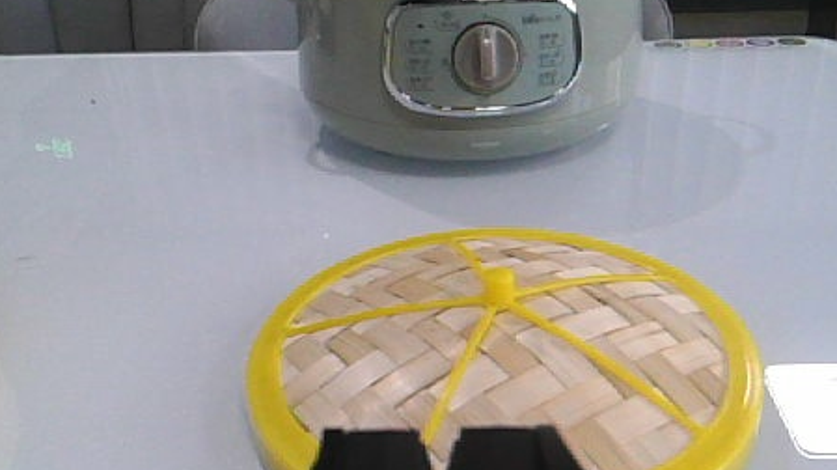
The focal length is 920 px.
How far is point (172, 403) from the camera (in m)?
0.41
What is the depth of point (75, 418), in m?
0.40
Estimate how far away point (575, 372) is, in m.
0.36
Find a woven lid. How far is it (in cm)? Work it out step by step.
Position in the image: (442, 334)
Endpoints: (256, 342), (759, 404)
Span in pixels = sqrt((759 - 256)**2 + (404 - 342)**2) = 507 px
Actual span ~ 21.3 cm
Distance = focal length * actual span / span in pixels = 920 * 21.3 / 507 = 38.7 cm
